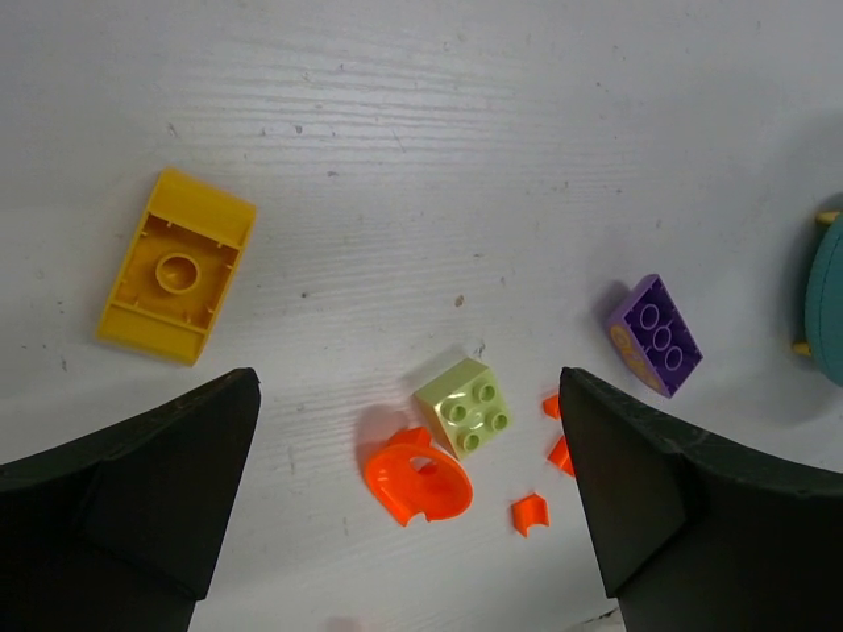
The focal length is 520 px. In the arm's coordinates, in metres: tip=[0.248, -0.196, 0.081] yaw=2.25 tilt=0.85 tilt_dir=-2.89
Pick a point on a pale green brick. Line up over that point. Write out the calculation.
Pale green brick: at (464, 407)
Where the gripper would land: (337, 342)
Error right in the picture: about 0.049 m
Error up in the picture: about -0.029 m
Picture right, in the arm's axes = (cos(yaw), sin(yaw)) = (cos(2.25), sin(2.25)) = (-0.628, 0.778)
Picture up, in the arm's axes = (-sin(yaw), cos(yaw)) = (-0.778, -0.628)
Move = error right * picture right + error up * picture up = 0.049 * (-0.628, 0.778) + (-0.029) * (-0.778, -0.628) = (-0.008, 0.056) m
Goal = tip + move = (0.248, -0.196) + (-0.008, 0.056) = (0.240, -0.140) m
Length of the move = sqrt((-0.008)^2 + 0.056^2) = 0.057 m
Lined up before the move (within 0.02 m)? 0.057 >= 0.02, so no
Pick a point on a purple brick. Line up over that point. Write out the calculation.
Purple brick: at (648, 332)
Where the gripper would land: (337, 342)
Error right in the picture: about 0.159 m
Error up in the picture: about -0.005 m
Picture right, in the arm's axes = (cos(yaw), sin(yaw)) = (cos(2.25), sin(2.25)) = (-0.628, 0.778)
Picture up, in the arm's axes = (-sin(yaw), cos(yaw)) = (-0.778, -0.628)
Move = error right * picture right + error up * picture up = 0.159 * (-0.628, 0.778) + (-0.005) * (-0.778, -0.628) = (-0.096, 0.127) m
Goal = tip + move = (0.248, -0.196) + (-0.096, 0.127) = (0.152, -0.069) m
Length of the move = sqrt((-0.096)^2 + 0.127^2) = 0.159 m
Lined up before the move (within 0.02 m)? 0.159 >= 0.02, so no
